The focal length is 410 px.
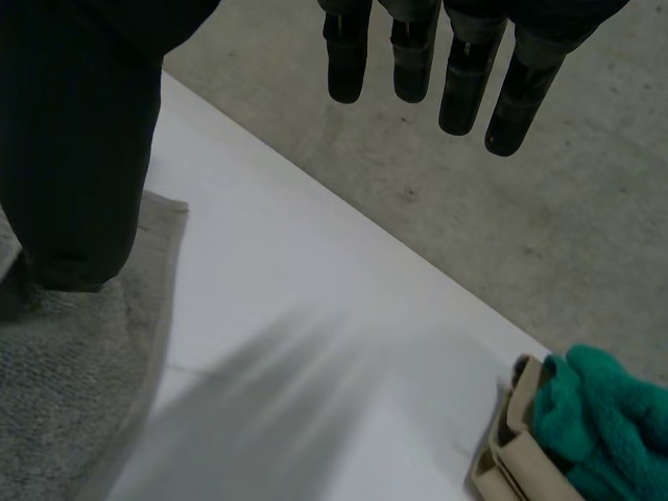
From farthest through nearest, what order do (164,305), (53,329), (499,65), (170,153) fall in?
(499,65) → (170,153) → (164,305) → (53,329)

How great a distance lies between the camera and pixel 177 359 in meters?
0.245

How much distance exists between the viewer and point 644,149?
21.51 inches

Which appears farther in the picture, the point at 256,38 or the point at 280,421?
the point at 256,38

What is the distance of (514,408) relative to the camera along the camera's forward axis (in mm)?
327

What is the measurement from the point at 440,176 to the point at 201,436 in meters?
0.548

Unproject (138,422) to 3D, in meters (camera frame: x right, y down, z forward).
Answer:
(-0.095, 0.086, 0.201)

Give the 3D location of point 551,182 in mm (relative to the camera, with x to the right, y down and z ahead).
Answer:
(323, -95, 597)

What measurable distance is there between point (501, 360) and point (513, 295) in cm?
18.3

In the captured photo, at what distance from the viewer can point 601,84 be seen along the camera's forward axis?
550mm

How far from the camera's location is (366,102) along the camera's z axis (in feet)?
2.228

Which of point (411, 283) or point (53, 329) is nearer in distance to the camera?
point (53, 329)

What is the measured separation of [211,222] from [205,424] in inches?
8.60

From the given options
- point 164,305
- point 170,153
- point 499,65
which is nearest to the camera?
point 164,305

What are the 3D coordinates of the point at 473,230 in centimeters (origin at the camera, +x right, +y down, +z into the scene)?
(22.7, -2.7, 65.2)

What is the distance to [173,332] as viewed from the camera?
10.22 inches

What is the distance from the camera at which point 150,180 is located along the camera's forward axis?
0.402 meters

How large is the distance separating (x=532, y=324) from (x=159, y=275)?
1.875ft

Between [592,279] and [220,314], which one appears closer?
[220,314]

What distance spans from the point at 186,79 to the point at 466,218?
59.6 cm

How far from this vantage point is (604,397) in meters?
0.239

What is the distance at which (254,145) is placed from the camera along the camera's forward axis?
0.711 metres

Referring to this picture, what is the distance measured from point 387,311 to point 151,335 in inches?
10.21
